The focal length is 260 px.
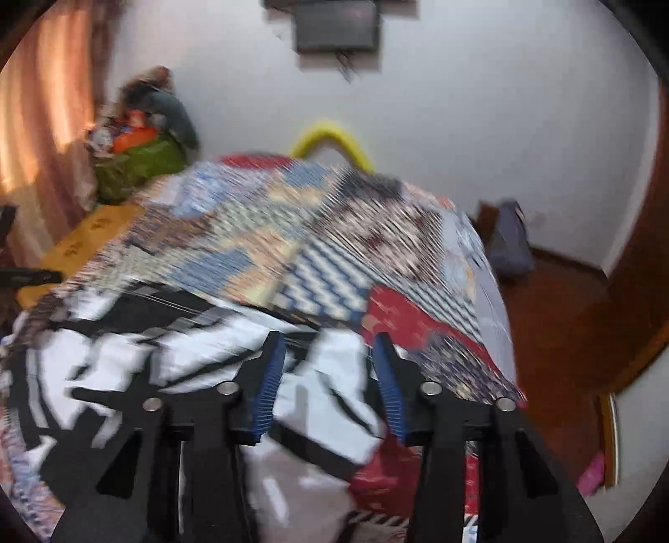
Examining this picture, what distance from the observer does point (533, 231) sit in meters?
1.22

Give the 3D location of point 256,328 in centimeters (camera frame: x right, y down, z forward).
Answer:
(-6.5, 4.8, 23.4)

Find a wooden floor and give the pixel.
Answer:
(556, 301)

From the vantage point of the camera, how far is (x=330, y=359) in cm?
20.8

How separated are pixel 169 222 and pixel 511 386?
0.70m

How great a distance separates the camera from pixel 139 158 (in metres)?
1.09

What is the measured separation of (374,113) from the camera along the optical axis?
3.559ft

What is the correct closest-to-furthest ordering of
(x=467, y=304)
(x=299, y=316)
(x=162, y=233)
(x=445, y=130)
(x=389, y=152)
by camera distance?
(x=299, y=316) → (x=467, y=304) → (x=162, y=233) → (x=445, y=130) → (x=389, y=152)

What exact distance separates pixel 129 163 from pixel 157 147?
0.21 meters

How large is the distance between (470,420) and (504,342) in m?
0.35

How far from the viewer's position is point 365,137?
118.4 centimetres

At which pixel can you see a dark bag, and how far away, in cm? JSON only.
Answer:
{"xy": [508, 238], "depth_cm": 101.0}

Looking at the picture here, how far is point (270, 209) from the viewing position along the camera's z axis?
1.709ft

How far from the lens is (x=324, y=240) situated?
364 mm

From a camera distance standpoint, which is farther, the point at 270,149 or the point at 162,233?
the point at 270,149

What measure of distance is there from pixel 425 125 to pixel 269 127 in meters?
0.83

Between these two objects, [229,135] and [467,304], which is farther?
[229,135]

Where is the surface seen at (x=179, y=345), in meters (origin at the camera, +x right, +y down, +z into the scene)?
(-0.141, 0.066, 0.216)

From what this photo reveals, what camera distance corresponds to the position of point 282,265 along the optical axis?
0.31m
